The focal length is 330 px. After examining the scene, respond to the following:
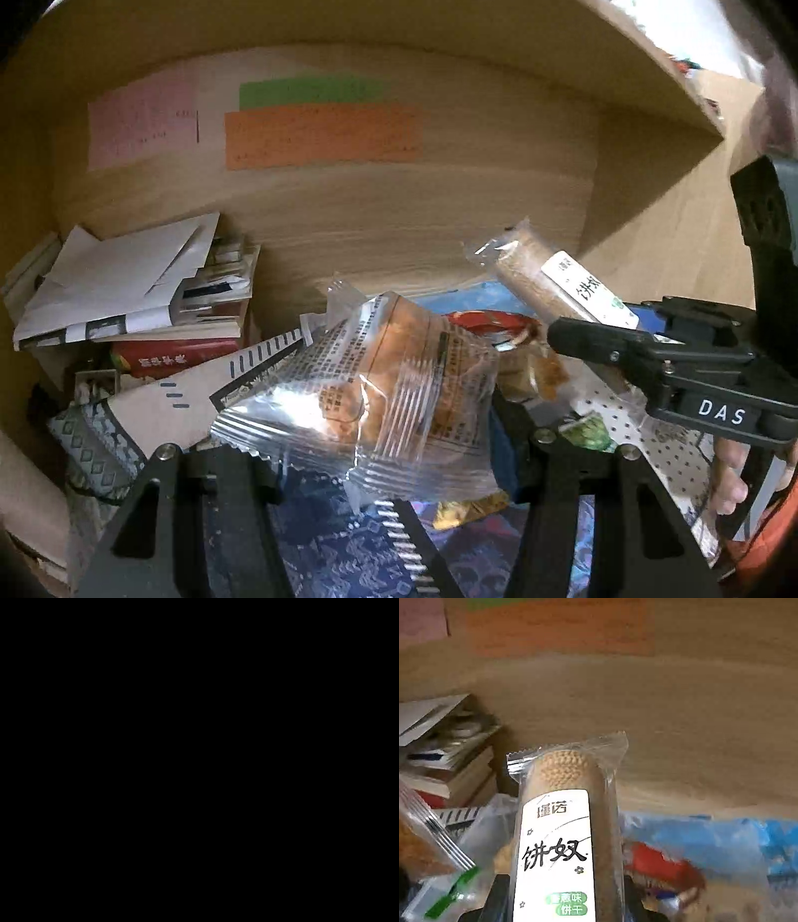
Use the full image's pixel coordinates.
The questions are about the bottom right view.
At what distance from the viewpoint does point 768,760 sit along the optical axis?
309mm

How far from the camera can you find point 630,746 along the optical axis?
352 mm

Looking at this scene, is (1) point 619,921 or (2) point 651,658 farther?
(2) point 651,658

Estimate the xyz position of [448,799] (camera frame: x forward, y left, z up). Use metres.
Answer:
(0.327, 0.162, -0.039)

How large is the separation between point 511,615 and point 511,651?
4.2 centimetres

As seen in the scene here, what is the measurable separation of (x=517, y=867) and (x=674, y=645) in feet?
0.846

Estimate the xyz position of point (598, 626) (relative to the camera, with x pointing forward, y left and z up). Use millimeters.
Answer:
(302, -2, 130)

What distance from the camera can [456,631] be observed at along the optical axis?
342mm

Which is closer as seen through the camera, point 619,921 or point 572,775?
point 619,921

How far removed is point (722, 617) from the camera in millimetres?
264

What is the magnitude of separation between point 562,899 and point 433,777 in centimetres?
28.8

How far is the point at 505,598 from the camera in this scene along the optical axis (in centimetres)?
31.0

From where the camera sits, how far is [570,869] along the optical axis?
9.2cm

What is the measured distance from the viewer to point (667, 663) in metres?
0.300

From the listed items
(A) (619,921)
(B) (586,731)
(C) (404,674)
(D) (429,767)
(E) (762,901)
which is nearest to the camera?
(A) (619,921)

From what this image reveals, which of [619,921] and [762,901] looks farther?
[762,901]

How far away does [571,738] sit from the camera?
14.54 inches

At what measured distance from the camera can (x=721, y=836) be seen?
34.8 centimetres

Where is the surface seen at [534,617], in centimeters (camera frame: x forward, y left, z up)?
(31.4, 6.2, 14.9)

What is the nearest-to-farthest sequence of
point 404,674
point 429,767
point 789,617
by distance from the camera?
1. point 789,617
2. point 429,767
3. point 404,674

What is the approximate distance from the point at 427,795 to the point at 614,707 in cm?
22.8

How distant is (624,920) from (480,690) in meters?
0.347

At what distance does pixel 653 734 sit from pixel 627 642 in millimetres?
97
